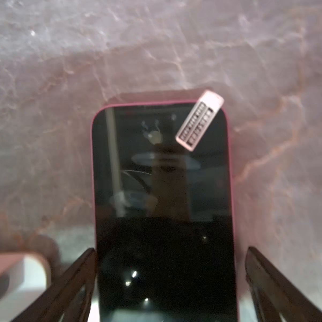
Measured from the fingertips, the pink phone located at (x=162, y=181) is 1.5 in away.
